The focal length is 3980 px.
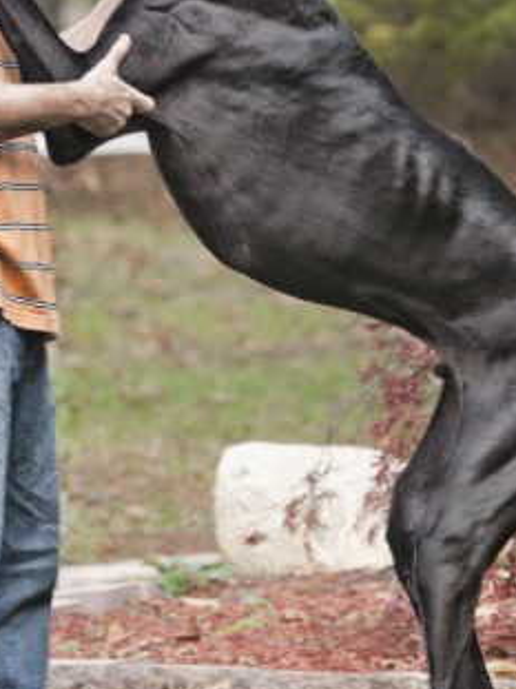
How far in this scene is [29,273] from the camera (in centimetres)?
886

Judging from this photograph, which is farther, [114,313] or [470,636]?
[114,313]

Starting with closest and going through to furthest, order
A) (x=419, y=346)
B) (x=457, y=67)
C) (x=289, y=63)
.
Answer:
(x=289, y=63) → (x=419, y=346) → (x=457, y=67)

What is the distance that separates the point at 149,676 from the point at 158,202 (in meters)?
26.6

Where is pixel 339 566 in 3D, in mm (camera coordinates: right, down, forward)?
(311, 840, 15106)

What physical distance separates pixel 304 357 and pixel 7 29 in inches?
691

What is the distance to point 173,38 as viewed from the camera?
837 cm

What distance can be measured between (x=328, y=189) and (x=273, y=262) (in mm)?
234

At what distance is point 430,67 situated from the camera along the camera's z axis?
37557mm

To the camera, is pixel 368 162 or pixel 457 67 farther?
pixel 457 67

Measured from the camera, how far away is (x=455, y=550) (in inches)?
333

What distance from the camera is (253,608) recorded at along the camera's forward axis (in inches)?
546

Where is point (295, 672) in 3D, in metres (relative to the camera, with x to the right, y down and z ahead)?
(0.11, 0.97, 11.84)

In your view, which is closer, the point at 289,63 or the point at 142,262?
the point at 289,63

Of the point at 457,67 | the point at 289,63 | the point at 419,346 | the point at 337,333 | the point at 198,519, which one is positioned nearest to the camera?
the point at 289,63

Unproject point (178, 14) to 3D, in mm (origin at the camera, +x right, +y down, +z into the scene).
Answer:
(-168, -695, 8367)

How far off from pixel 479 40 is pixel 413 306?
27782 millimetres

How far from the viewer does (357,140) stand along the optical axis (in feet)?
27.9

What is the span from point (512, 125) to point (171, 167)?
3328cm

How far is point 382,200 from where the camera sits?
335 inches

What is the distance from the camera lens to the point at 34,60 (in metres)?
8.54

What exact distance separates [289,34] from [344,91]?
7.2 inches

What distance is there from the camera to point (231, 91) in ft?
27.7
